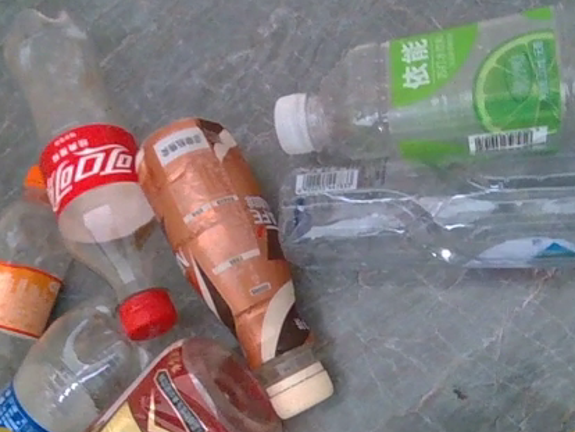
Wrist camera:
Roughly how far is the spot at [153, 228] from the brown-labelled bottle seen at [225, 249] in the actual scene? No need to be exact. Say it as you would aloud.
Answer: three inches
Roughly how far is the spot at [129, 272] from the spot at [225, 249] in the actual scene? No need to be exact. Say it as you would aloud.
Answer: three inches
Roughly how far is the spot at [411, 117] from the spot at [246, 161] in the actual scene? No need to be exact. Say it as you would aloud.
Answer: four inches
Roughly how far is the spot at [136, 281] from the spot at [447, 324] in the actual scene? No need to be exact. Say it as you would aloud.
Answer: seven inches
